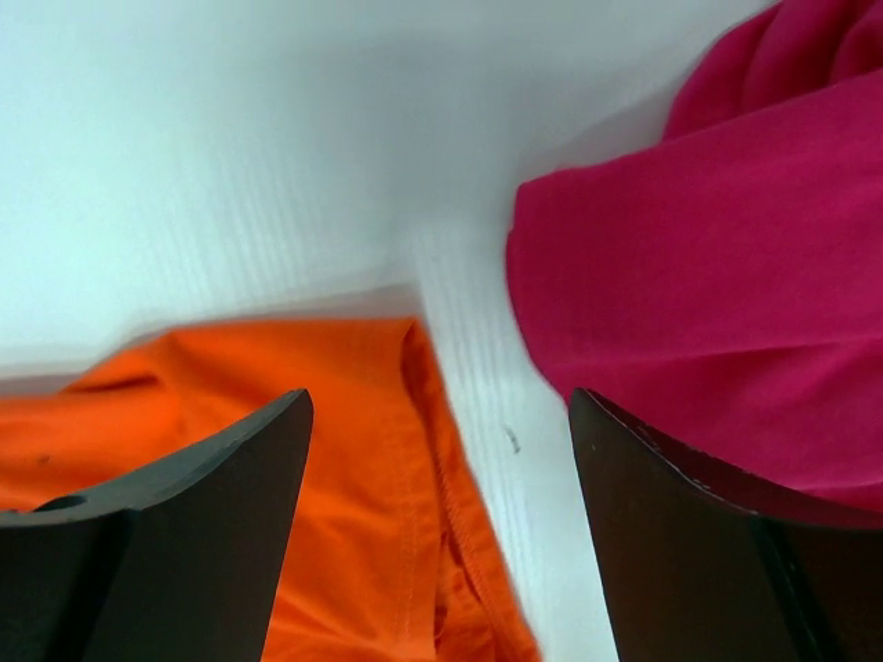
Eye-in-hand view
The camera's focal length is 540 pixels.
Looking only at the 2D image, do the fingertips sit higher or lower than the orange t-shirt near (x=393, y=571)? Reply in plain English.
The fingertips are higher in the 2D image.
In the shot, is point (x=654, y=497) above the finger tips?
No.
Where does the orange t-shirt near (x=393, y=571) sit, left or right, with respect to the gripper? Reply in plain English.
Compared with the jaws, the orange t-shirt near (x=393, y=571) is off to the left.
